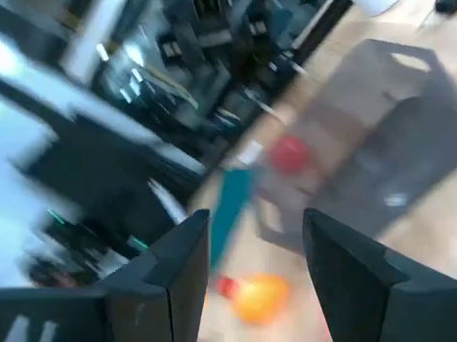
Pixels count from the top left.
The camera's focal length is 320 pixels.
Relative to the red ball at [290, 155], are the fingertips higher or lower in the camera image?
lower
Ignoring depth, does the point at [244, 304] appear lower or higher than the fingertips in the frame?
lower
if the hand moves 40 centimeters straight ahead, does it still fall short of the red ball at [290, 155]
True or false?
false
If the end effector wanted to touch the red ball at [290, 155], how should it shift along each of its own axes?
6.2 centimeters to the right; 6.8 centimeters down; 27.6 centimeters forward
